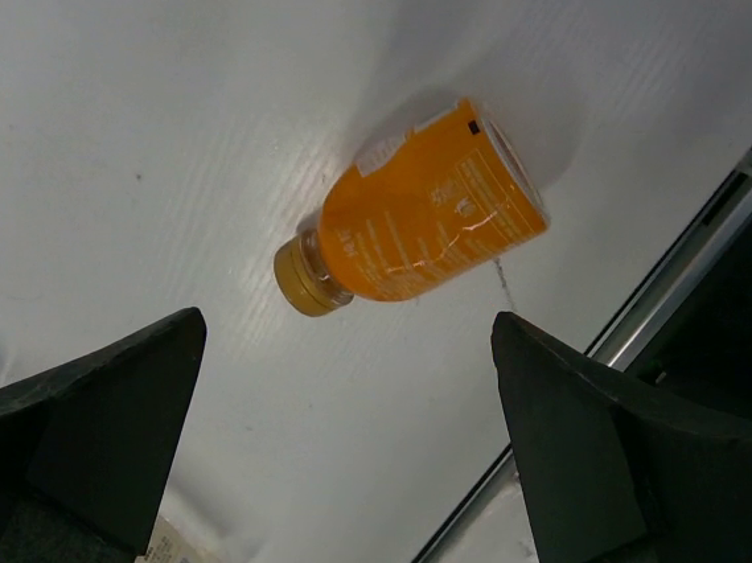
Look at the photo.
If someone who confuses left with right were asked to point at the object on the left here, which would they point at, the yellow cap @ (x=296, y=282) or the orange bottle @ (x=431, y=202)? The orange bottle
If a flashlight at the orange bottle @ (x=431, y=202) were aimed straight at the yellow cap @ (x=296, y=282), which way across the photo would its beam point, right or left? Left
